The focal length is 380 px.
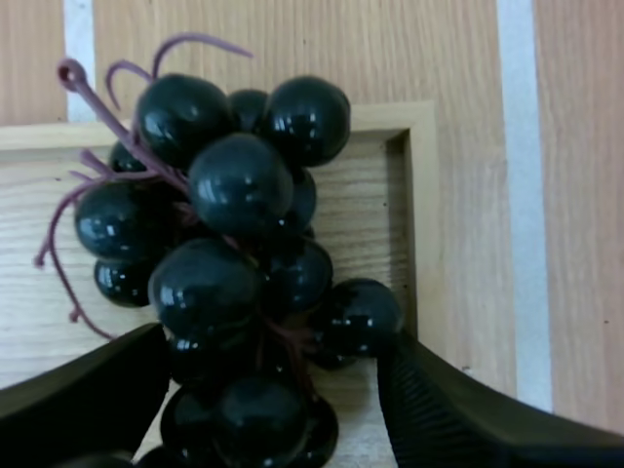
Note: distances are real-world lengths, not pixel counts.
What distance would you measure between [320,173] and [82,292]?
0.097 meters

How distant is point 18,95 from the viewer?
0.485 ft

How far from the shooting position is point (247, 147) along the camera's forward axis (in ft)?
0.233

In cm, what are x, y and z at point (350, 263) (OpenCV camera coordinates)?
(1.2, 0.9, 12.7)

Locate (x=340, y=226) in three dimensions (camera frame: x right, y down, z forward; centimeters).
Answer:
(0.9, -0.4, 12.7)

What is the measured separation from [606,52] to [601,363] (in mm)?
105

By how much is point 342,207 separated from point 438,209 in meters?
0.032

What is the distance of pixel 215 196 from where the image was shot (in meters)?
0.069

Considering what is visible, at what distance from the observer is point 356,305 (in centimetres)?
8.7

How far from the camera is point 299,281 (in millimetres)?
87

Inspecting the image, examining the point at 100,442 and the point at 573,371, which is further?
the point at 573,371

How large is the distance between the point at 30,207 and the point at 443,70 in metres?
0.157

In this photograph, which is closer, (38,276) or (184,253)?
(184,253)

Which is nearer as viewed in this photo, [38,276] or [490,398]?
[490,398]

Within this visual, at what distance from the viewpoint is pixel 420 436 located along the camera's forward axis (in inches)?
3.16

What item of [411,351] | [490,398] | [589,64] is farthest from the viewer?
[589,64]

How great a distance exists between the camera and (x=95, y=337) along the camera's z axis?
13.7 centimetres

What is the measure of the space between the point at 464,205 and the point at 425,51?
5.6 centimetres

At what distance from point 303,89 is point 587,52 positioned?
109 mm

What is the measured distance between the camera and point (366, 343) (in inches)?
3.44

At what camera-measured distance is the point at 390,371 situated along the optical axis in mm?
102

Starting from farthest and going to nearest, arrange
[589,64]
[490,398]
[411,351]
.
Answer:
[589,64] > [411,351] > [490,398]

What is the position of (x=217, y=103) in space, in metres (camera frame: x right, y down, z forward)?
(-0.020, -0.028, 0.079)
